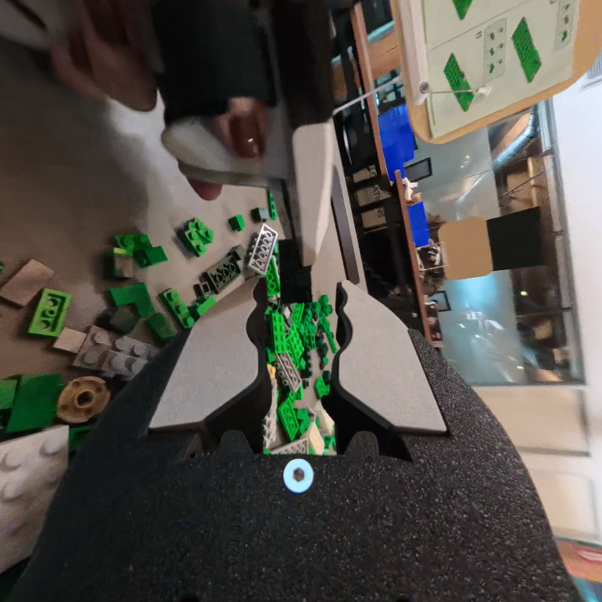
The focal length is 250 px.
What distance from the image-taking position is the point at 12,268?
3.34 inches

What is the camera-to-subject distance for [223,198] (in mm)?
191

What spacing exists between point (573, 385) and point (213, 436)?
4569mm

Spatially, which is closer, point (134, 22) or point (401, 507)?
point (401, 507)

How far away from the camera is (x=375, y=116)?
1.49m

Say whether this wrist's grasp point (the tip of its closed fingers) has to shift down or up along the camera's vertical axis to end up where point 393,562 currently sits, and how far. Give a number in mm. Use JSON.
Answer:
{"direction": "down", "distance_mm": 51}

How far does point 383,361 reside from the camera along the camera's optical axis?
79 millimetres

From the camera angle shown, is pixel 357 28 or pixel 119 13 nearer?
pixel 119 13

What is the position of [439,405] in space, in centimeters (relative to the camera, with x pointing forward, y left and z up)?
(6.7, -3.7, -2.8)

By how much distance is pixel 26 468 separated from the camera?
0.07 meters

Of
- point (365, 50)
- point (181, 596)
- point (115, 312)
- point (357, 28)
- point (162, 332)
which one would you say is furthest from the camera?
point (365, 50)

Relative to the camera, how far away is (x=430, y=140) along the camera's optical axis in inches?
14.35

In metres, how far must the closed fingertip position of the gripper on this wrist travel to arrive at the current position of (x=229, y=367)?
0.08

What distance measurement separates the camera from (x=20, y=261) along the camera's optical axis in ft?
0.28

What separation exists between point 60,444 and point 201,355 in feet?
0.17

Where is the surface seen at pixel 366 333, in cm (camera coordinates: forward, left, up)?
(9.1, -2.4, -1.2)

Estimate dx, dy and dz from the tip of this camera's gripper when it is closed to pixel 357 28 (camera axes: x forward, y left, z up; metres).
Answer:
(1.298, -0.323, 1.545)

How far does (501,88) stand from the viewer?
33.3 centimetres

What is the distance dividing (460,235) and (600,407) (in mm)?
3540

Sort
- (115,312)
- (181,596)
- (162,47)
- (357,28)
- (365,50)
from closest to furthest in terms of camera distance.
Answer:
1. (181,596)
2. (162,47)
3. (115,312)
4. (357,28)
5. (365,50)

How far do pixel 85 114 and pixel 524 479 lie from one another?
19.7 cm

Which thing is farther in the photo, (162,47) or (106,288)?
(106,288)

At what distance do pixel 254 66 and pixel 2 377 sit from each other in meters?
0.12

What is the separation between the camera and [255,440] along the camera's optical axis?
171mm

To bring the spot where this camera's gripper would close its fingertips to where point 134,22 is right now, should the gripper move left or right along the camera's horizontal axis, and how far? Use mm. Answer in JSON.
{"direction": "left", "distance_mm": 54}

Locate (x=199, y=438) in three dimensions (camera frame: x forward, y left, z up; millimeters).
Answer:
(61, 24, -33)

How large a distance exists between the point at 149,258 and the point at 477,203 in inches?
160.36
